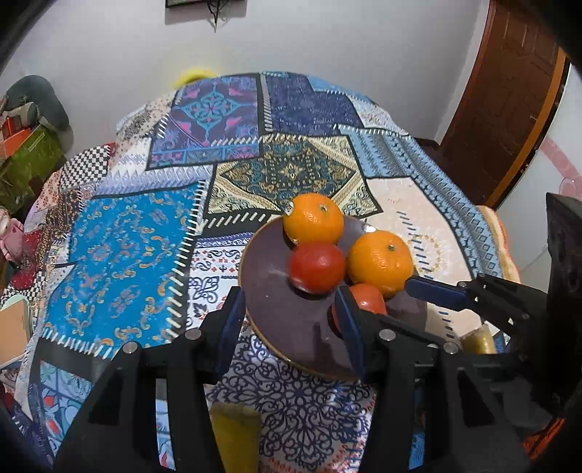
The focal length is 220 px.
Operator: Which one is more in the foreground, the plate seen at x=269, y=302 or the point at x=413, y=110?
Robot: plate seen at x=269, y=302
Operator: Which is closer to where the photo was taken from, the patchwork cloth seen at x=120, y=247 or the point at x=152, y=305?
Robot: point at x=152, y=305
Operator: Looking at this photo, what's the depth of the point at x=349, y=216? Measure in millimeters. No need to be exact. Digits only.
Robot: 274
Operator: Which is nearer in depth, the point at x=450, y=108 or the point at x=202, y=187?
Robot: point at x=202, y=187
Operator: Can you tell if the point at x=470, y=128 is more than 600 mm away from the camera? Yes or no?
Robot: yes
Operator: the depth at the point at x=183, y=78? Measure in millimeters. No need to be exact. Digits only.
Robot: 877
